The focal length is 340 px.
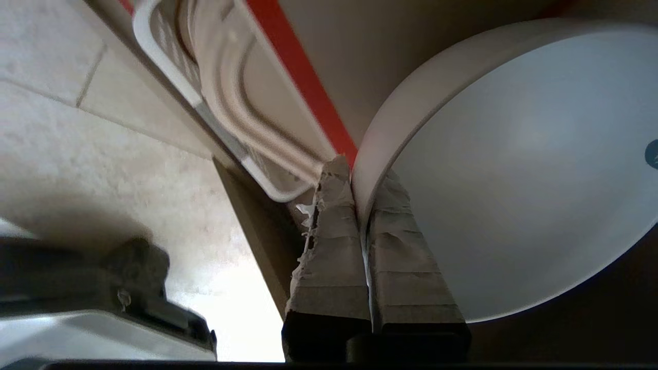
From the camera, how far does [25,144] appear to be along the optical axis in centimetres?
50.8

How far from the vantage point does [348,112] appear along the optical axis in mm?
249

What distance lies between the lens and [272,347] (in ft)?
3.611

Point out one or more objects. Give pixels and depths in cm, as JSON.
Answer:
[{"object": "basket", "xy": [169, 66], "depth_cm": 29.6}]

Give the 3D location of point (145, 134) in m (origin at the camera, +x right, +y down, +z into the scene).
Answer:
(-0.320, -0.094, 0.582)

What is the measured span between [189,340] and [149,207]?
270 millimetres

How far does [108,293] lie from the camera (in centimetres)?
46.1

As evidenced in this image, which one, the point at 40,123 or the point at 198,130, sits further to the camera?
the point at 198,130

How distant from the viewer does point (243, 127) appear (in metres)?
0.235

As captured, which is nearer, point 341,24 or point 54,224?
point 341,24

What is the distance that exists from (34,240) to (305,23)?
66.0 centimetres

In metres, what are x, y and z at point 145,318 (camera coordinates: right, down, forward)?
(-0.270, 0.192, 0.490)

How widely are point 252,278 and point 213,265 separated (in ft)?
0.402

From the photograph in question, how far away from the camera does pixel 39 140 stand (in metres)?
0.514

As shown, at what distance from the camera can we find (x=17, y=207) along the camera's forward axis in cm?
54.6

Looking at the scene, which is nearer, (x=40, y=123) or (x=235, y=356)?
(x=40, y=123)

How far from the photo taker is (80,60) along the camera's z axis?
48.7 centimetres

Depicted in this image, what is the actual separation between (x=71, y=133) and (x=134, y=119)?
0.093m
